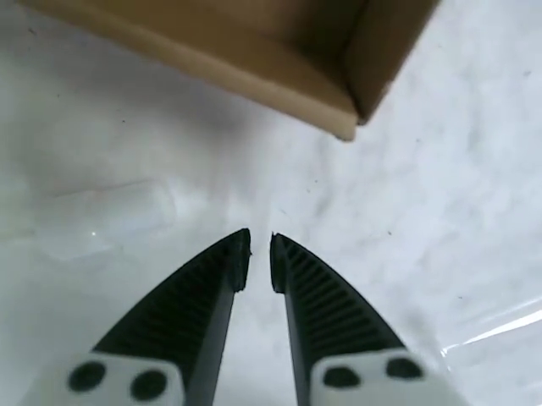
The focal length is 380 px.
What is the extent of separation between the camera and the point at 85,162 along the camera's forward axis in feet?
0.472

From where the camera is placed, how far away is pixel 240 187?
0.477ft

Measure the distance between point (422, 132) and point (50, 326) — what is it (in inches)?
7.21

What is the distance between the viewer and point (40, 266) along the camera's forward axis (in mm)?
164

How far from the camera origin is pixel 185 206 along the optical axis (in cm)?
15.0

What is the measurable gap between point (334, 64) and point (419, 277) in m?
0.095

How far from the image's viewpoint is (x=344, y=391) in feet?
0.231

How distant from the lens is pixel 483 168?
0.452 feet

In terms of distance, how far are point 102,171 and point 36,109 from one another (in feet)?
0.098

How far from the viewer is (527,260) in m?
0.152

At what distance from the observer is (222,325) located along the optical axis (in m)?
0.106

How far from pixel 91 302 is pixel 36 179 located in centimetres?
6.0

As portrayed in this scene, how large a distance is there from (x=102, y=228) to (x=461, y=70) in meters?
0.145

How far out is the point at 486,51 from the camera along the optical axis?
0.400 ft

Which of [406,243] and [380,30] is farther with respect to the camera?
[406,243]

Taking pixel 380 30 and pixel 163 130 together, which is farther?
pixel 163 130

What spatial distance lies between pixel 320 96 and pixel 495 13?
84 mm

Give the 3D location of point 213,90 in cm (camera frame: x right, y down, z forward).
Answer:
(-2.2, -3.9, 13.2)

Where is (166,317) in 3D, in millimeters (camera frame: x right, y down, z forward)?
(-27, 28, 93)

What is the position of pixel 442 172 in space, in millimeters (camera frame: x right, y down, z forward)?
(59, -11, 139)
